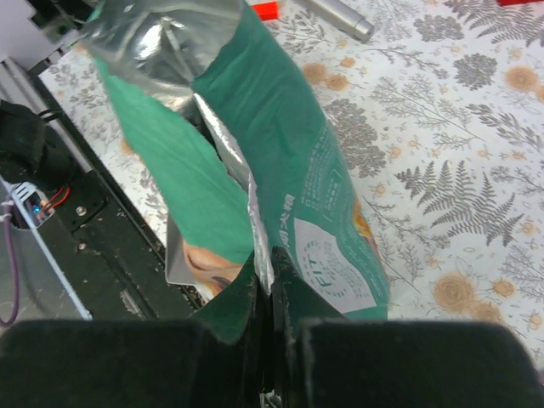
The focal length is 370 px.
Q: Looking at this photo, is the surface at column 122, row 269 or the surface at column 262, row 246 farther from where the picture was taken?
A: the surface at column 122, row 269
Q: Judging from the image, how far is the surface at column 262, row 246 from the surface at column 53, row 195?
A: approx. 22.1 inches
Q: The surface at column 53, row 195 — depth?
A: approx. 22.3 inches
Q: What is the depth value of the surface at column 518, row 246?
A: approx. 17.1 inches
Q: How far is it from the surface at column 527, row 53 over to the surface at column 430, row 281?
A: approx. 14.1 inches
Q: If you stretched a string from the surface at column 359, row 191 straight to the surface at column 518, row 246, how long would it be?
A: approx. 7.9 inches
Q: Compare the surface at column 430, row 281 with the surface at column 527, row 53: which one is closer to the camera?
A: the surface at column 430, row 281
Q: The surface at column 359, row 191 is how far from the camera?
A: approx. 19.4 inches
